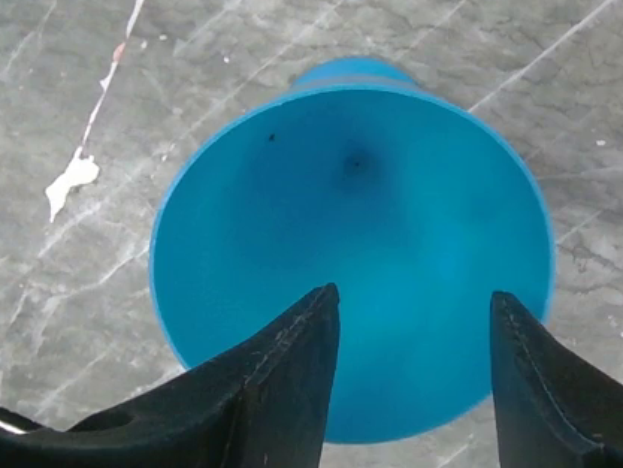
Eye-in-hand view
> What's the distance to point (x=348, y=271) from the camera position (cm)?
22.7 centimetres
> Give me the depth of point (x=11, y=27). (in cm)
31.0 centimetres
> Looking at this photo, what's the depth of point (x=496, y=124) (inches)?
11.3 inches
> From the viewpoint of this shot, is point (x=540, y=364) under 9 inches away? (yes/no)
Yes
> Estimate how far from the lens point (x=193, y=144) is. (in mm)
311 millimetres
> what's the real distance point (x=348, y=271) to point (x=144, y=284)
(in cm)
13.8 centimetres
